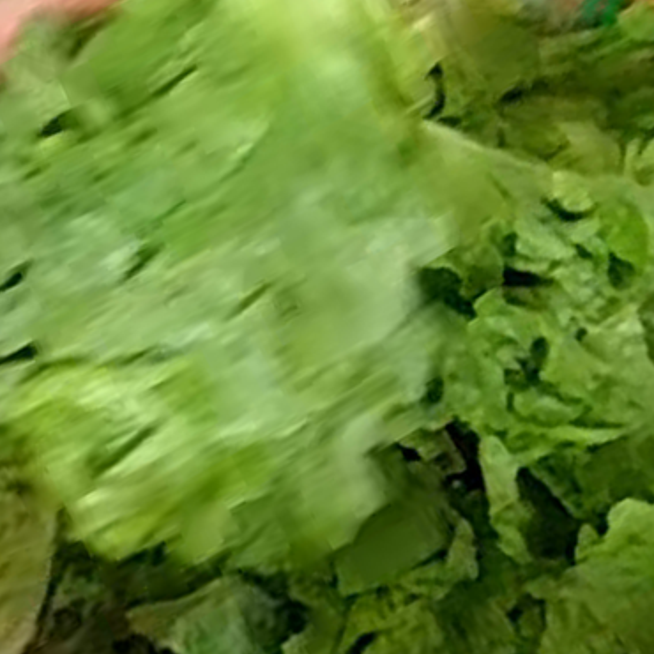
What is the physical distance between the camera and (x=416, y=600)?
0.543 m

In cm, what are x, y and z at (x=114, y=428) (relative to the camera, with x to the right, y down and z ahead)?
(-7.0, 3.3, 44.0)

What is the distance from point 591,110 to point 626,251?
0.207 m

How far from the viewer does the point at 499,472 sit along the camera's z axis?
1.749 ft

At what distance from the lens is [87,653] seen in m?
0.593

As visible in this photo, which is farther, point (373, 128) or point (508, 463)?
point (508, 463)

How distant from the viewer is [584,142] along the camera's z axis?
0.698 meters

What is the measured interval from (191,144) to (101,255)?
0.053 m

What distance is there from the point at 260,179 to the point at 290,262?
1.08 inches

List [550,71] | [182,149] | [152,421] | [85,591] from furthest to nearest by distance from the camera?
[550,71]
[85,591]
[152,421]
[182,149]

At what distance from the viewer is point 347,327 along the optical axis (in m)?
0.426

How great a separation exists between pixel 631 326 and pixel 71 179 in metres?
0.250

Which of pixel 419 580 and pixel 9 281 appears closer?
pixel 9 281

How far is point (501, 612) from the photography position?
0.569 meters

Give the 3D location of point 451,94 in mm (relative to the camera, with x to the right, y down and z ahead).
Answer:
(62, -115, 659)

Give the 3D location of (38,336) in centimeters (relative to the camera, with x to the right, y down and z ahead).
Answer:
(-9.3, 0.3, 42.5)

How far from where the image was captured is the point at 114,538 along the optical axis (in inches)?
17.04

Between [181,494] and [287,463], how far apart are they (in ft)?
0.146

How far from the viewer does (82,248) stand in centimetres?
41.5

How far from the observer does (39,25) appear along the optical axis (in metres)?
0.418

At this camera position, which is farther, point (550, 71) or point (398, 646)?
point (550, 71)

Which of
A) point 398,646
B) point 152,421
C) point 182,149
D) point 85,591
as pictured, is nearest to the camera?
point 182,149

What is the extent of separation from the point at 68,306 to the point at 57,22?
0.301 feet
